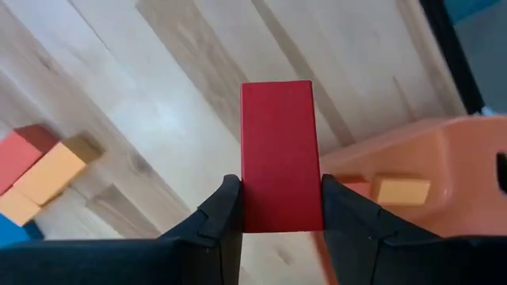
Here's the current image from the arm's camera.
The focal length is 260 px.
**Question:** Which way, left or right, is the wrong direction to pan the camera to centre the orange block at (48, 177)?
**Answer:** Right.

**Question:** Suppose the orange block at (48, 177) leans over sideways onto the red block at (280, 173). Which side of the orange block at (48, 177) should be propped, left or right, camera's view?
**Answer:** Right.

